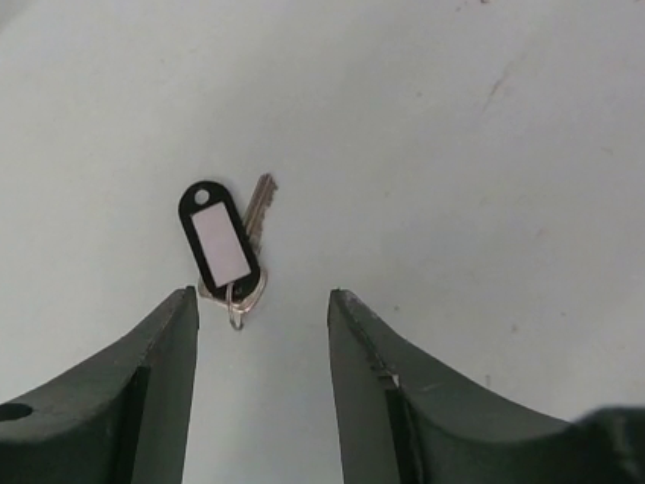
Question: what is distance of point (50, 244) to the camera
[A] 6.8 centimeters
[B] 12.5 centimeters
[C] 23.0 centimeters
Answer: [C] 23.0 centimeters

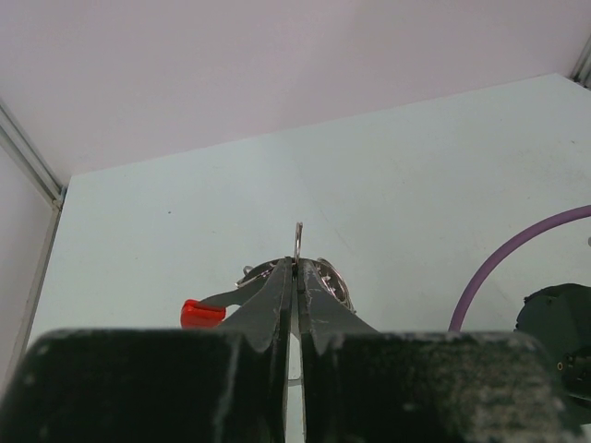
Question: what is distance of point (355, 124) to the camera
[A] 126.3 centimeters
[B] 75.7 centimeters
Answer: [B] 75.7 centimeters

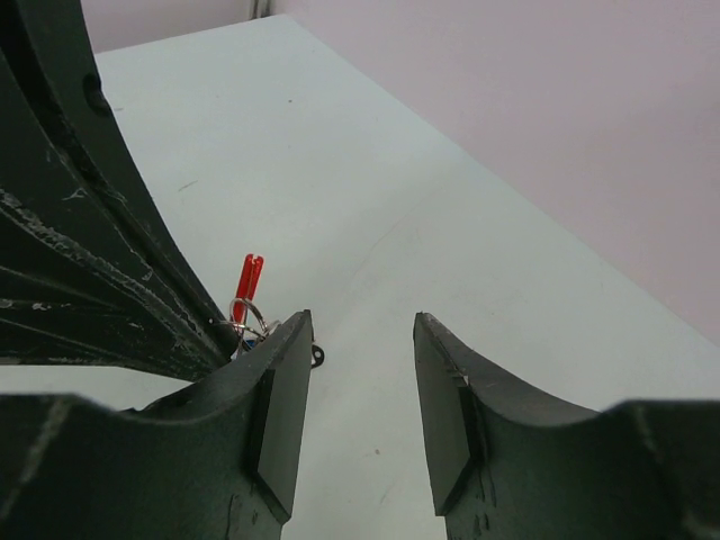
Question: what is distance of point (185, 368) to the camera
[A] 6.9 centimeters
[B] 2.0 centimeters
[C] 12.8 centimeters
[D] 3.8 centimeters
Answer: [C] 12.8 centimeters

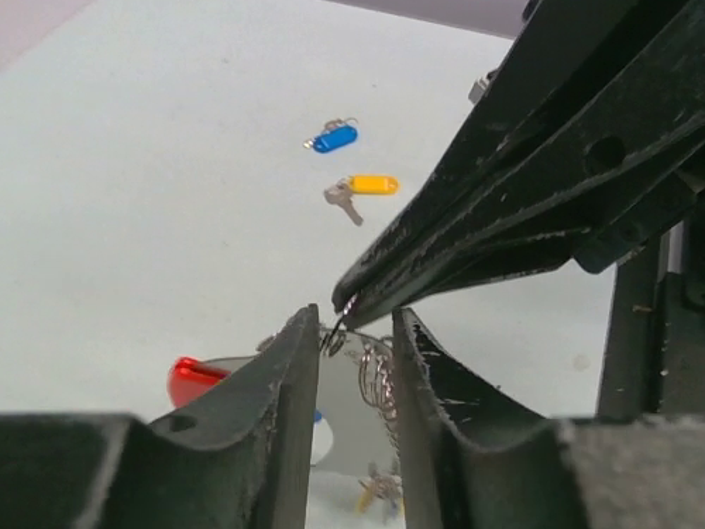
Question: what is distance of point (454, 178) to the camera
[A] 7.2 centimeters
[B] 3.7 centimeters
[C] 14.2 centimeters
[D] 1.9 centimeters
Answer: [C] 14.2 centimeters

